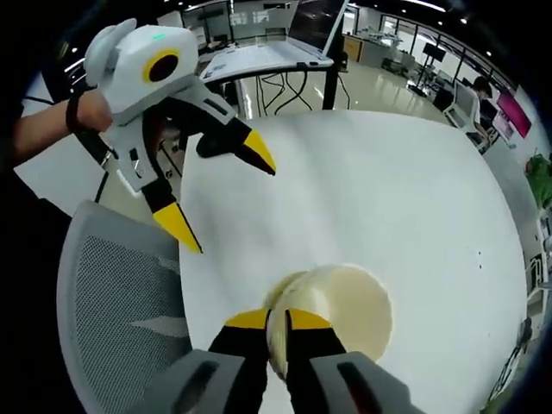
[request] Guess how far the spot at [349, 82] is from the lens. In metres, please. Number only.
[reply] 1.934
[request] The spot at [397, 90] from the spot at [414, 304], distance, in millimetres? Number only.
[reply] 3524
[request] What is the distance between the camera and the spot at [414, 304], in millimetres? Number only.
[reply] 200
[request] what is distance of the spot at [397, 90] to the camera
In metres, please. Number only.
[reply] 1.989
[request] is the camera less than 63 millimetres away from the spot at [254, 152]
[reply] no
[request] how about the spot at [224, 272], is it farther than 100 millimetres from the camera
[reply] yes
